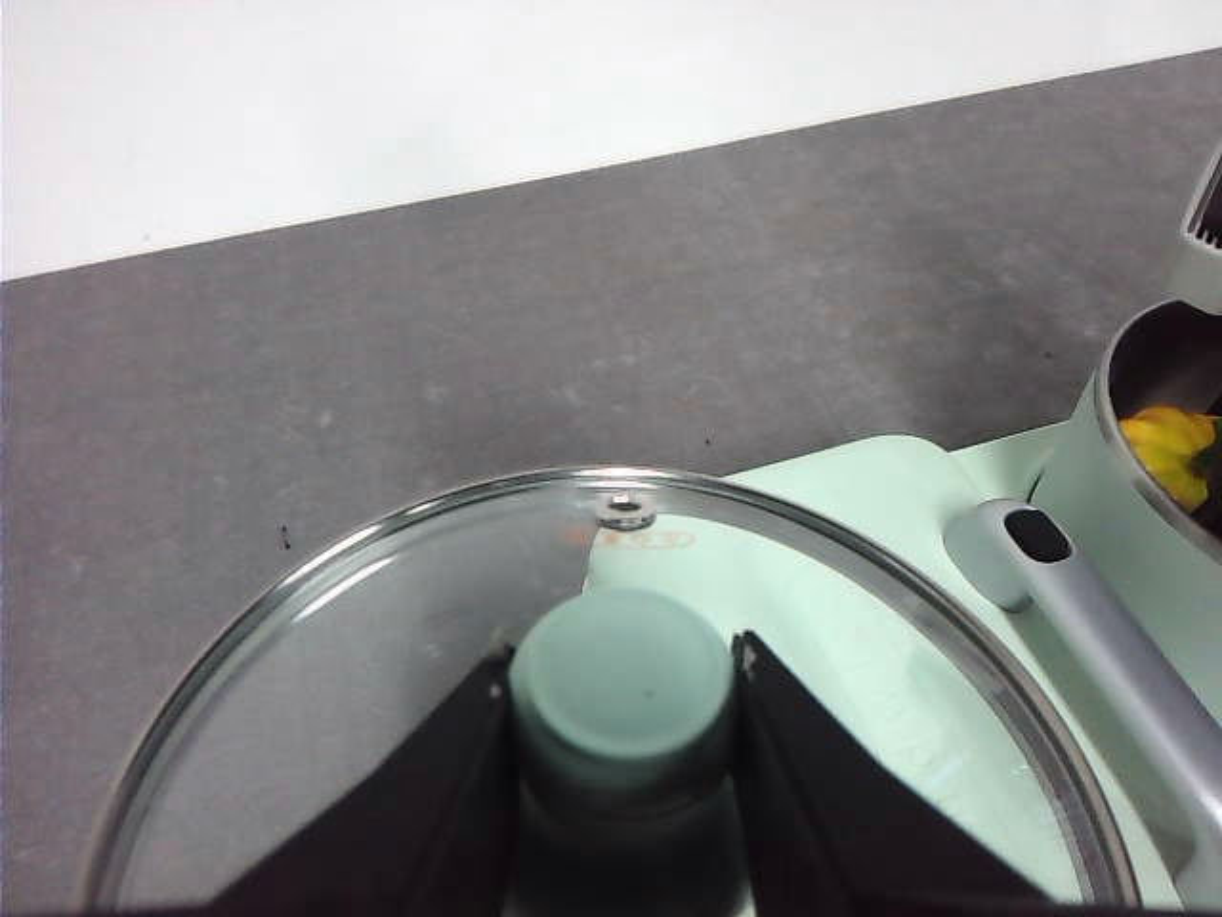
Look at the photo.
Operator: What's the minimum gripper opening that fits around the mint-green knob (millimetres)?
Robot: Maybe 26 mm.
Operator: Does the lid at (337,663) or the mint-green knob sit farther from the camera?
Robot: The lid is the farther one.
